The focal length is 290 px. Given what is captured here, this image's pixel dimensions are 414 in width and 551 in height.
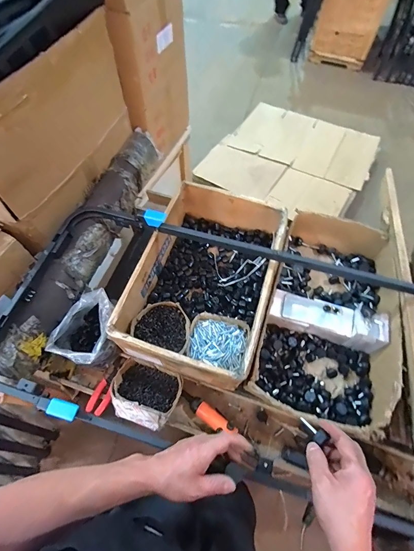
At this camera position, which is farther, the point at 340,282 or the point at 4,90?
the point at 340,282

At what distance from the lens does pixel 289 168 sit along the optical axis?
1.975 m

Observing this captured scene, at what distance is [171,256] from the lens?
956 mm

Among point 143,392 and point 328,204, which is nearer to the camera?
point 143,392

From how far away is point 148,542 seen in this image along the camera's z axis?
392 mm

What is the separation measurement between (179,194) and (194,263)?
0.220 meters

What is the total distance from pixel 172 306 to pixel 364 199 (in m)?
1.757

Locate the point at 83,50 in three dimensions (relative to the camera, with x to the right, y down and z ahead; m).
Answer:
(-0.285, -0.517, 0.669)

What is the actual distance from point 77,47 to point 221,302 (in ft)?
2.343

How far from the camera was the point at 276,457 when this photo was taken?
742mm

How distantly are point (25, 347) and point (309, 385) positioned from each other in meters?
0.702

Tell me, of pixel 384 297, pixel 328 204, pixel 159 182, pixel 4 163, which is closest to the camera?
pixel 4 163

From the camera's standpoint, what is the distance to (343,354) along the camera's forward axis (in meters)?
0.803

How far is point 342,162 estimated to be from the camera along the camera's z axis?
1972 mm

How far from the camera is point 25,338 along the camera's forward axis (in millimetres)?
675

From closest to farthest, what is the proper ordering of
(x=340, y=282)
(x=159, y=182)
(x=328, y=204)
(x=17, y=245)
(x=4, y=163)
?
(x=4, y=163), (x=17, y=245), (x=340, y=282), (x=159, y=182), (x=328, y=204)

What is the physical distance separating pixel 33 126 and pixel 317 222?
79.2cm

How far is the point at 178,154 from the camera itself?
4.401ft

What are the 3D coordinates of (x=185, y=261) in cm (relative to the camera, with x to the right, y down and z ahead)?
(-7.1, -4.7, 94.7)

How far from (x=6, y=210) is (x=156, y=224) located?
1.135 feet

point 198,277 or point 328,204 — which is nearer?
point 198,277

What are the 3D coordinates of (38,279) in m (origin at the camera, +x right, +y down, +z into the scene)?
(-0.412, 0.008, 0.714)

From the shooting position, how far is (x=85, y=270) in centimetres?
78.3
